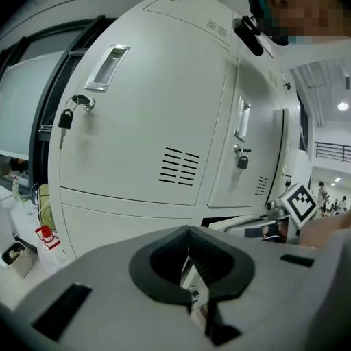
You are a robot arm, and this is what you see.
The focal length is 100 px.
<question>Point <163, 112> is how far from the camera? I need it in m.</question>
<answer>0.156 m</answer>
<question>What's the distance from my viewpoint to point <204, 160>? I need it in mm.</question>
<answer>194 mm</answer>
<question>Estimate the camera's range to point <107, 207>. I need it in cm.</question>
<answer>16.1 cm</answer>
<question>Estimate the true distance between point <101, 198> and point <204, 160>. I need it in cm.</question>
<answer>19.6 cm</answer>
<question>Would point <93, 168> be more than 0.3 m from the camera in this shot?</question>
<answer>no</answer>
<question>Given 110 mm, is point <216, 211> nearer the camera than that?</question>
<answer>no</answer>
